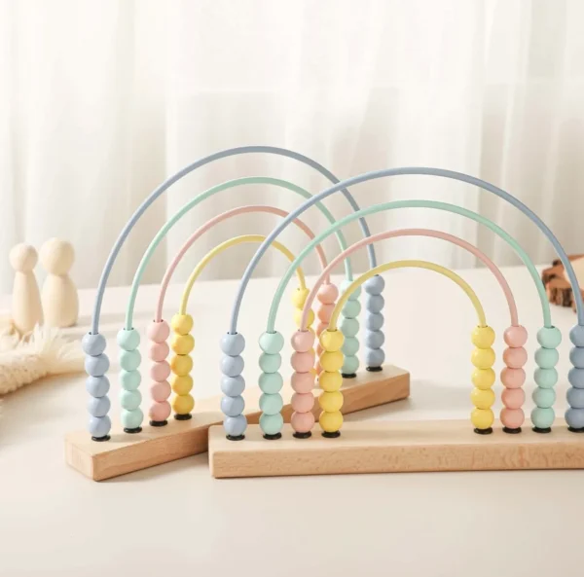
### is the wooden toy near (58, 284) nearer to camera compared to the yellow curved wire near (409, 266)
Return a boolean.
false

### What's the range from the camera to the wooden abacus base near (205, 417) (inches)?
Somewhere near 41.5 in.

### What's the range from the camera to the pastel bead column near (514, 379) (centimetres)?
About 103.3 cm from the camera.

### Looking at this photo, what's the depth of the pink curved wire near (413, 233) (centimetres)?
Its depth is about 100.5 cm.

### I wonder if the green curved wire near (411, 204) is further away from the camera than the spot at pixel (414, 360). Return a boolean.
false

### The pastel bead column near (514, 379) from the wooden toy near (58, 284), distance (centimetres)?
That's roughly 47.6 cm.

